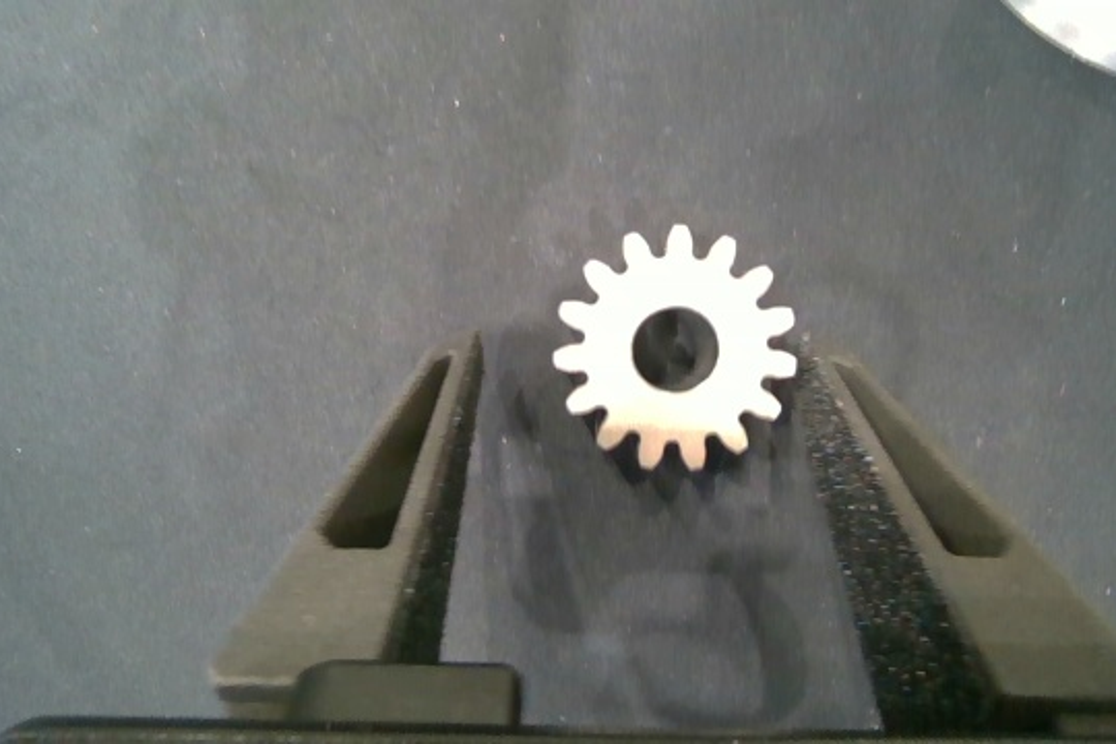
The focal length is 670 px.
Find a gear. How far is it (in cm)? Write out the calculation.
Location: (674, 282)
Edges: (672, 440), (681, 225)
Size in the image = √((681 - 672)² + (440 - 225)²) = 215 px
Actual size ≈ 3.7 cm
Depth = focal length × actual size / size in the image = 670 × 3.7 / 215 = 11.5 cm
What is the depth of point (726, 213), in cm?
14.0
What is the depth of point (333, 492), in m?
0.083
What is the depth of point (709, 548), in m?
0.146
